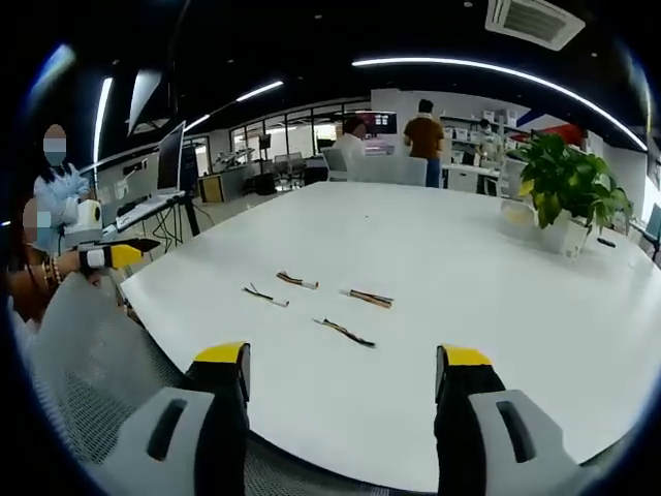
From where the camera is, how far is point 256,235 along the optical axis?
0.58 meters

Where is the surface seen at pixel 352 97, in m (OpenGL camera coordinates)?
(0.397, 4.266, -4.927)

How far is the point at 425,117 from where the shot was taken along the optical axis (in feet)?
7.01

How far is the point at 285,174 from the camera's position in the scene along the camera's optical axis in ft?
17.55

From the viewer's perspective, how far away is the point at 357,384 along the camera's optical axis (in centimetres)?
19.6

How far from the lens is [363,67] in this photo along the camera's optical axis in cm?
345.8

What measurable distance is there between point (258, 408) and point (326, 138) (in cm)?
620.0

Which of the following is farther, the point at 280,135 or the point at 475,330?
the point at 280,135

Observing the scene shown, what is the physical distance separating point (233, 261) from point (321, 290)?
23.1 cm

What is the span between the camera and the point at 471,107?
3986mm

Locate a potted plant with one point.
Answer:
[566,186]

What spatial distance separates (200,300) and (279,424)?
0.869ft

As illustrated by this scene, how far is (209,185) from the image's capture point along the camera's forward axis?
4262mm

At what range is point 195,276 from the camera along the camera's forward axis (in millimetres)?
398

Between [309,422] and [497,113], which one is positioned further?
[497,113]

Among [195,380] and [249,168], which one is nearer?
[195,380]

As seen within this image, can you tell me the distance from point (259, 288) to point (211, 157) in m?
6.60

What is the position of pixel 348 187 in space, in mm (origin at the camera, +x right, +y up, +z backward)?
(52, 327, -1071)
